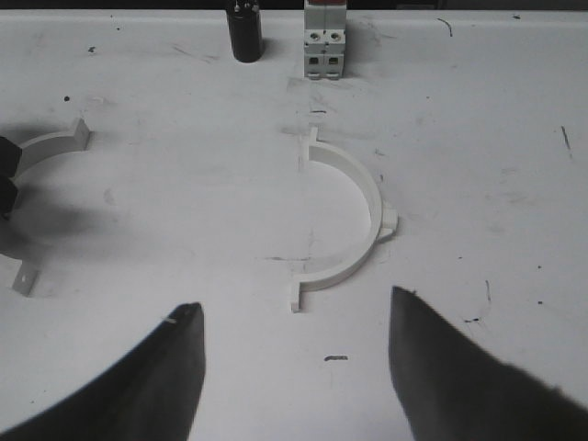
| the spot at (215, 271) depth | 34 cm |
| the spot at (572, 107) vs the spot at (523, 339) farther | the spot at (572, 107) |
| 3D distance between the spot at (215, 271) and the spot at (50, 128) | 21 cm |
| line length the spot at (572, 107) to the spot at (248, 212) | 30 cm |
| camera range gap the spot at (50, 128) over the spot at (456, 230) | 6 cm |
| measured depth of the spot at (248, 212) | 36 cm |
